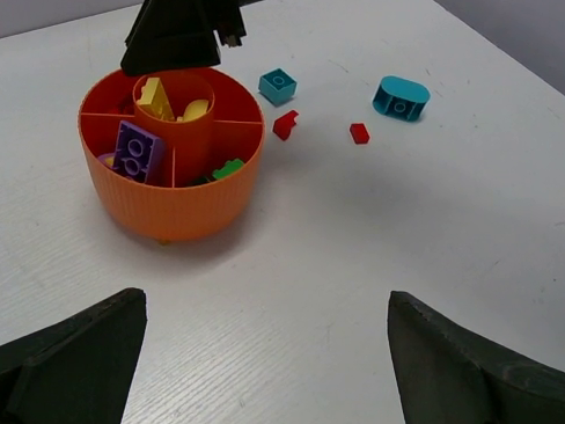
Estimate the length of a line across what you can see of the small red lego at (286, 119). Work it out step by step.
Actual span: about 3.4 cm
Endpoints: (278, 136), (292, 110)
Apparent span = sqrt((292 - 278)^2 + (136 - 110)^2) = 30 px
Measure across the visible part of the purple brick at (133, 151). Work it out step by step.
Actual span: about 3.5 cm
Endpoints: (116, 148), (162, 156)
Apparent span = sqrt((162 - 116)^2 + (156 - 148)^2) = 47 px
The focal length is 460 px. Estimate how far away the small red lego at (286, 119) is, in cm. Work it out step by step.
Depth = focal length * actual span / apparent span = 460 * 3.4 / 30 = 52.1 cm
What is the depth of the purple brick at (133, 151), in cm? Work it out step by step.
Depth = focal length * actual span / apparent span = 460 * 3.5 / 47 = 34.3 cm
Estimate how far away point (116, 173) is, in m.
0.360
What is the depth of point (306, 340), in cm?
39.3
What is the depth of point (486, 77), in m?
0.657
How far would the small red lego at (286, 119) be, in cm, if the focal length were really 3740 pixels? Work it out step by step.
Depth = focal length * actual span / apparent span = 3740 * 3.4 / 30 = 423.9 cm
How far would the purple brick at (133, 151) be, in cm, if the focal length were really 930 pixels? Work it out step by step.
Depth = focal length * actual span / apparent span = 930 * 3.5 / 47 = 69.3 cm
